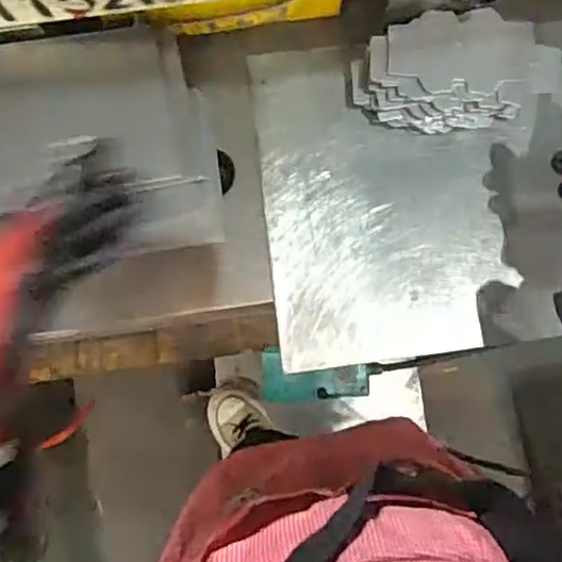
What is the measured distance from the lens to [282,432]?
1.27 meters

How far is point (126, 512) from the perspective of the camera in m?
1.39

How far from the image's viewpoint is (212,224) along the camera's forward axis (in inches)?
20.77

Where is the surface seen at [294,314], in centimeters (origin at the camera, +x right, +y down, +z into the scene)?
(1.1, 2.4, 53.1)

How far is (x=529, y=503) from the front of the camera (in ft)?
1.48

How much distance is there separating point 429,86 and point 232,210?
0.600 ft

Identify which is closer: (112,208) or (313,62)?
(112,208)

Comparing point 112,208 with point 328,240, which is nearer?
point 112,208

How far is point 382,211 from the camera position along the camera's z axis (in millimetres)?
540

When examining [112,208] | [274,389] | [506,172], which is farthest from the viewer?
[274,389]

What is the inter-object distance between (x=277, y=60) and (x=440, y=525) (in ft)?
1.21

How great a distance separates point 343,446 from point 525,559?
27.6 cm

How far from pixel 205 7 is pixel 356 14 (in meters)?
0.13

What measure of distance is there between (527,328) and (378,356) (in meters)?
0.12

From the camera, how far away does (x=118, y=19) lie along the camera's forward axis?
1.662 ft

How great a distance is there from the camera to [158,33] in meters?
0.50

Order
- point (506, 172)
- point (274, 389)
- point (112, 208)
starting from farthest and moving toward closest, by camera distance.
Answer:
point (274, 389)
point (506, 172)
point (112, 208)

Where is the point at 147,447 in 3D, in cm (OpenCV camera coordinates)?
(-25.8, 31.7, 138.3)

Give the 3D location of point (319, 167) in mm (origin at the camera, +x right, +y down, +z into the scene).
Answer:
(32, -94, 542)

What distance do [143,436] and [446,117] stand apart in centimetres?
104.2

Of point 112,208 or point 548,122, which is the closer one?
point 112,208

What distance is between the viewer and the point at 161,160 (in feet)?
1.63

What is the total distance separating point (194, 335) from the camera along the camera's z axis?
1312mm
